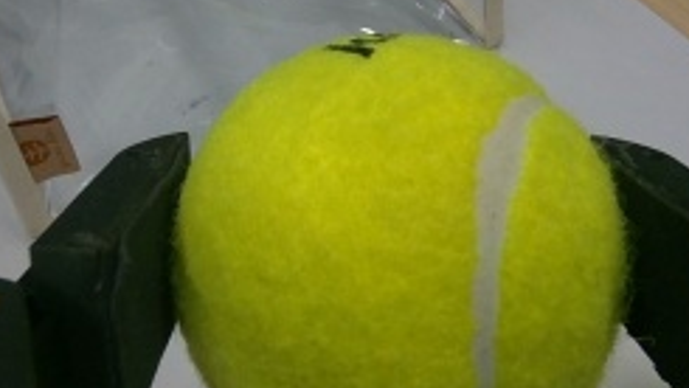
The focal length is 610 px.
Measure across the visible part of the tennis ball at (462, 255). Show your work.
Real size ≈ 5.8 cm
Endpoints: (178, 255), (622, 255)
Apparent size = 622 - 178 = 444 px
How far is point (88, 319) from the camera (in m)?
0.07
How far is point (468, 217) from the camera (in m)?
0.07
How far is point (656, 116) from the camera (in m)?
0.30
